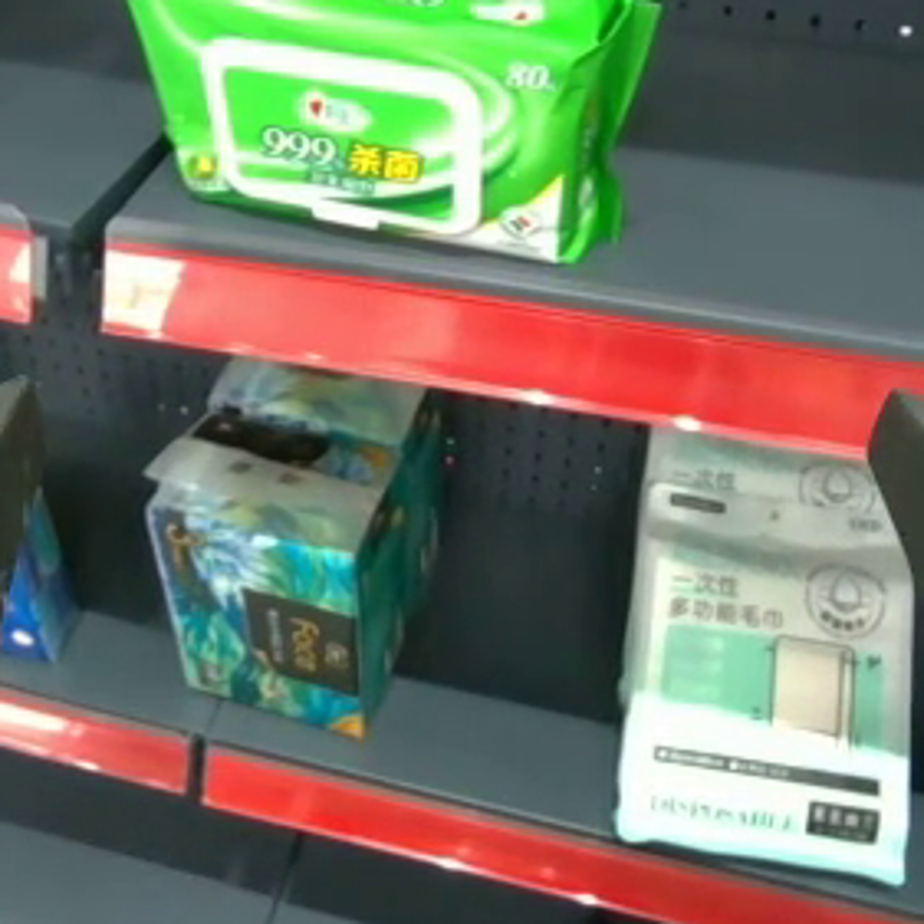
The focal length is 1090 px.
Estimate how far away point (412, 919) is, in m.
0.962
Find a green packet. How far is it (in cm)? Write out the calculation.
Location: (396, 87)
Opposite edges: (153, 73), (624, 116)
Apparent size = √((624 - 153)² + (116 - 73)²) = 473 px
True size ≈ 18.4 cm
Depth = focal length × true size / apparent size = 1090 × 18.4 / 473 = 42.4 cm
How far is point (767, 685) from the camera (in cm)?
66.6
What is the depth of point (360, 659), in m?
0.653
